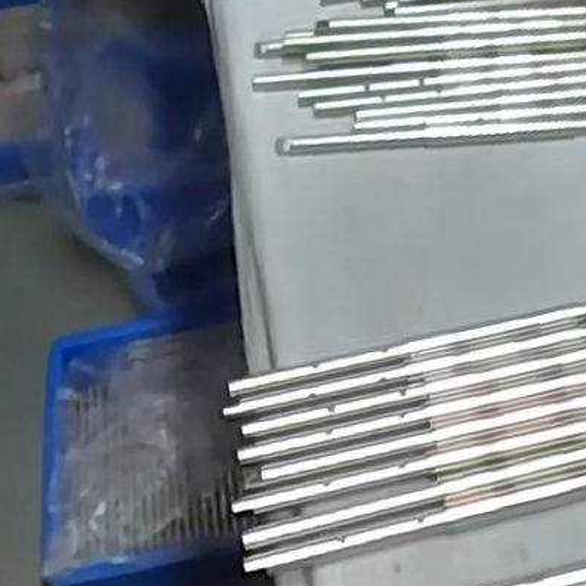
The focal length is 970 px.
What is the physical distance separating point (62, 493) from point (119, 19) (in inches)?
23.62

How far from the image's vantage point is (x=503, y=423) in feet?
1.235

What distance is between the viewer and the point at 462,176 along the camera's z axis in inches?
17.96

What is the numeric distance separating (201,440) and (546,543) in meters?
0.774

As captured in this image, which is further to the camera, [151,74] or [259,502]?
[151,74]

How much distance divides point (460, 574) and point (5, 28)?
53.43 inches

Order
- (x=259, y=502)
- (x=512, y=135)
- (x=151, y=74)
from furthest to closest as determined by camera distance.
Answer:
(x=151, y=74) > (x=512, y=135) > (x=259, y=502)

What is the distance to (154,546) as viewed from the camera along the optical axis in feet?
3.395

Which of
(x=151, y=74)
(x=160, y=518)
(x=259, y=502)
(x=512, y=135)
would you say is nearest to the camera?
(x=259, y=502)

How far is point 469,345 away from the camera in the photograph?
394 millimetres

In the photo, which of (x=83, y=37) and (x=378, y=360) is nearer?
(x=378, y=360)

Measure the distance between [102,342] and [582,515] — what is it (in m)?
0.900

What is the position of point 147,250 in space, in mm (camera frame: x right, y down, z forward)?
(-172, -52, 1178)

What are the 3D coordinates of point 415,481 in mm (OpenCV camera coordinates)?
(46, 69, 367)

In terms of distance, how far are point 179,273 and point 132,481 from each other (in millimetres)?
247

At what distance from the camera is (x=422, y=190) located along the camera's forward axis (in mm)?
458

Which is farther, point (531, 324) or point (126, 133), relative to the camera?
point (126, 133)

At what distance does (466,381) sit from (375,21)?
21.8 centimetres

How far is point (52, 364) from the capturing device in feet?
3.922

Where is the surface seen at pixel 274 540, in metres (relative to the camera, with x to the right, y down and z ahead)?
(-0.006, 0.087, 0.359)

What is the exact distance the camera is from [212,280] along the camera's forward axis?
1.177 m

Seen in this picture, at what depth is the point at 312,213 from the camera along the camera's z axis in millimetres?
463

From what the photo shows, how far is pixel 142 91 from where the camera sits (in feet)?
4.205
